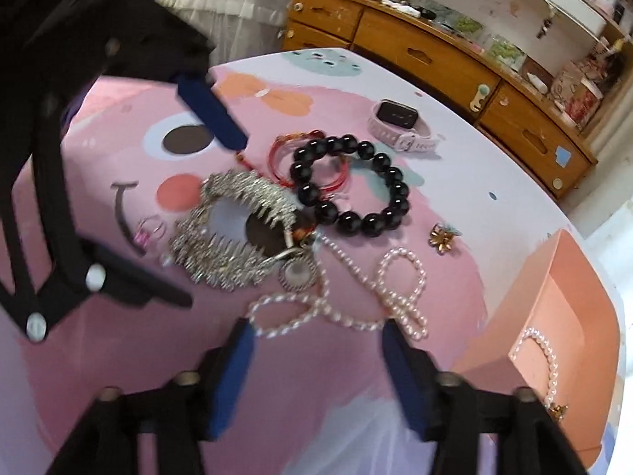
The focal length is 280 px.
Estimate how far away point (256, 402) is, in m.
0.112
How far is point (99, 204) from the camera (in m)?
0.144
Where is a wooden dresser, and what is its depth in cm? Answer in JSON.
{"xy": [521, 121], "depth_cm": 55.2}
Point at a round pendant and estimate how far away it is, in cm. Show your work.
Position in the image: (296, 275)
Endpoints: (280, 281), (315, 266)
Size in pixels = sqrt((315 - 280)**2 + (281 - 266)**2) = 38 px
Physical size ~ 2.1 cm
Depth = focal length * physical size / size in pixels = 280 * 2.1 / 38 = 15.5 cm
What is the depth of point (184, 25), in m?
0.095
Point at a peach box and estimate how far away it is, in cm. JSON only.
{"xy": [557, 295], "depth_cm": 19.4}
